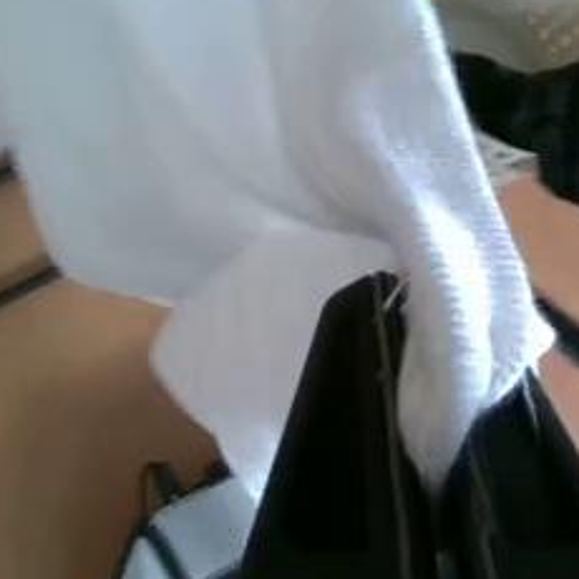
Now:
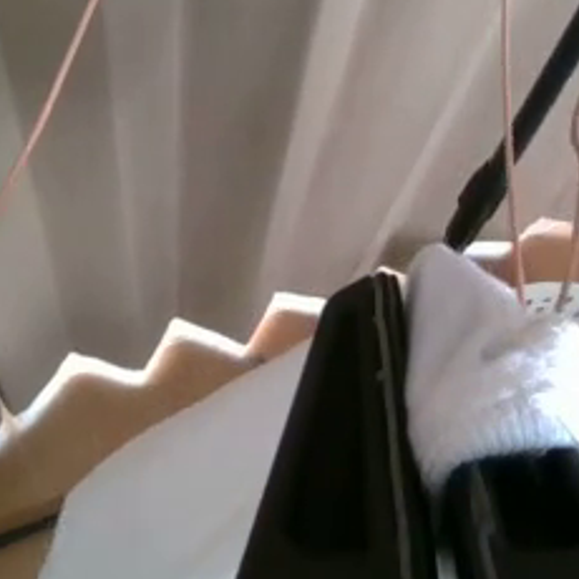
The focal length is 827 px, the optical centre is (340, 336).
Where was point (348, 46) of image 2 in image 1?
out of view
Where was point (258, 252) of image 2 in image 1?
out of view
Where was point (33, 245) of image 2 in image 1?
out of view
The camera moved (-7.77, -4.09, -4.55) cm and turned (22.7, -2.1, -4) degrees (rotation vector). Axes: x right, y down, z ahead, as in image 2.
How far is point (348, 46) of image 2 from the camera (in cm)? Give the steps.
In image 1: out of view, so can't triangulate
Depth by eye ≈ 95.5 cm
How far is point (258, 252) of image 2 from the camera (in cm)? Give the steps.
In image 1: out of view, so can't triangulate
Depth by eye ≈ 116.7 cm
